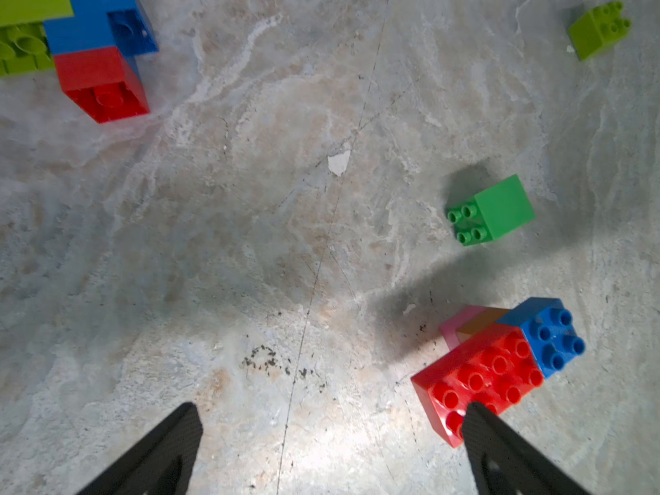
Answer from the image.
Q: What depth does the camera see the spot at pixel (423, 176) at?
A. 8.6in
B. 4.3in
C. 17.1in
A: A. 8.6in
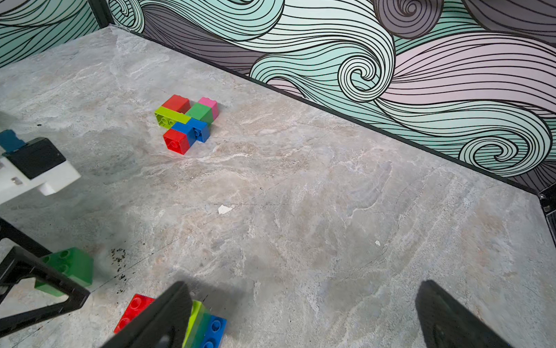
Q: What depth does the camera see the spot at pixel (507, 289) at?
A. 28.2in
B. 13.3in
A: B. 13.3in
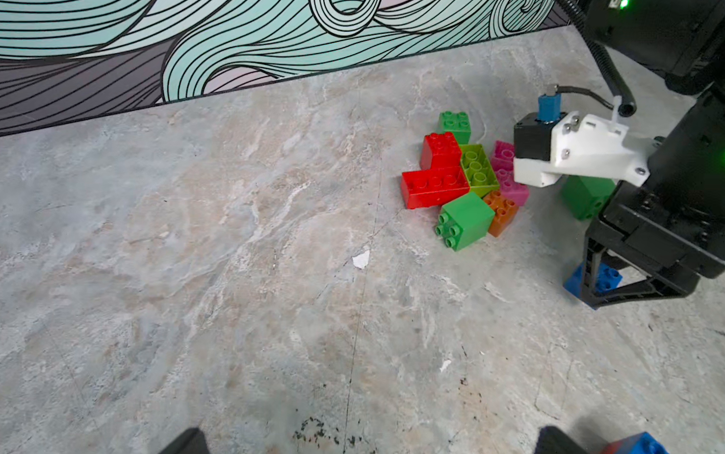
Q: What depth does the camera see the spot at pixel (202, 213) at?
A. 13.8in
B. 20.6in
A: A. 13.8in
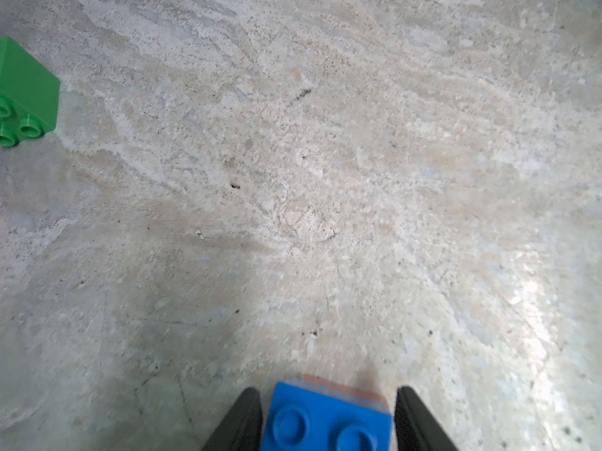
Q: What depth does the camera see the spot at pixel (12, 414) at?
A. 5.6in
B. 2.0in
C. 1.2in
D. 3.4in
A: A. 5.6in
